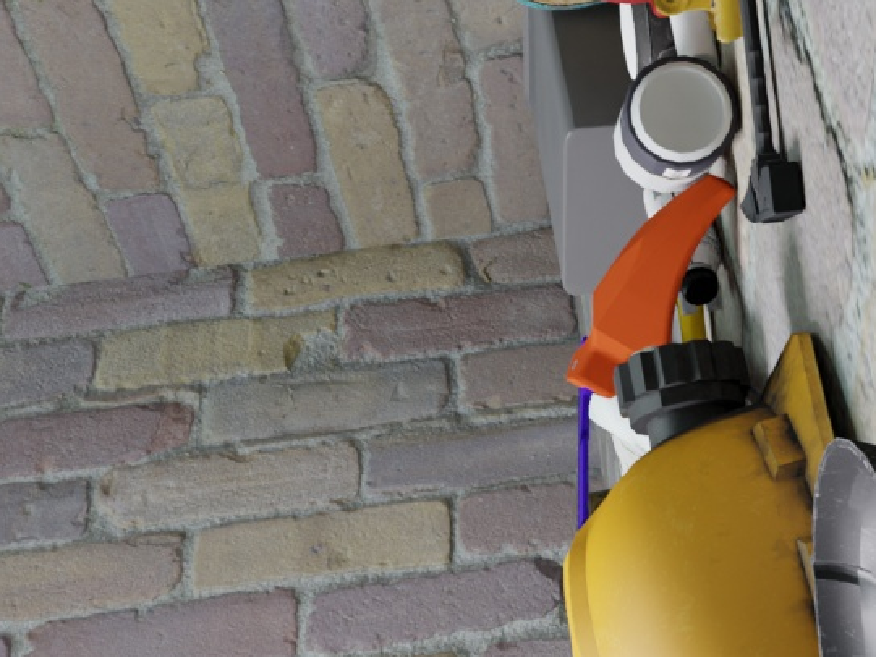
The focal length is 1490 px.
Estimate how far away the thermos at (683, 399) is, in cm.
94.8
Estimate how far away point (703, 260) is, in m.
0.95
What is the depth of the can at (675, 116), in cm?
87.4
